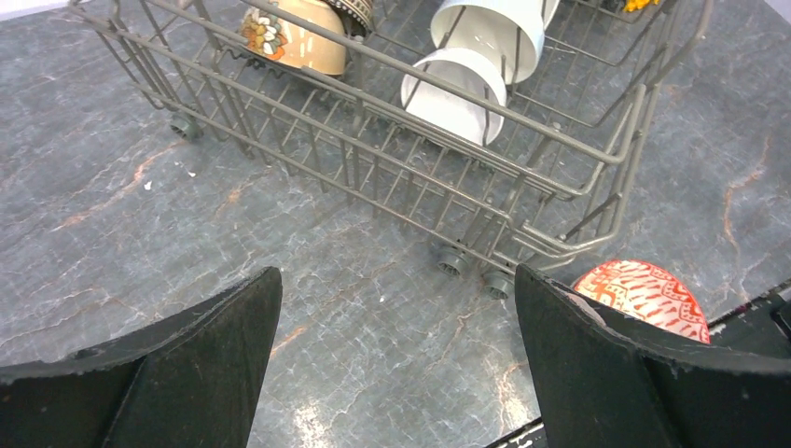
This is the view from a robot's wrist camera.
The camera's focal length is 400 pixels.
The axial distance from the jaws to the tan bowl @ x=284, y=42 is 29.8 centimeters.
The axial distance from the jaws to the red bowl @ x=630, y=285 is 9.7 centimeters.
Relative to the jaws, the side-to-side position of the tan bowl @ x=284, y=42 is 10.8 centimeters to the left.
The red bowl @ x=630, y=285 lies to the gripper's right.
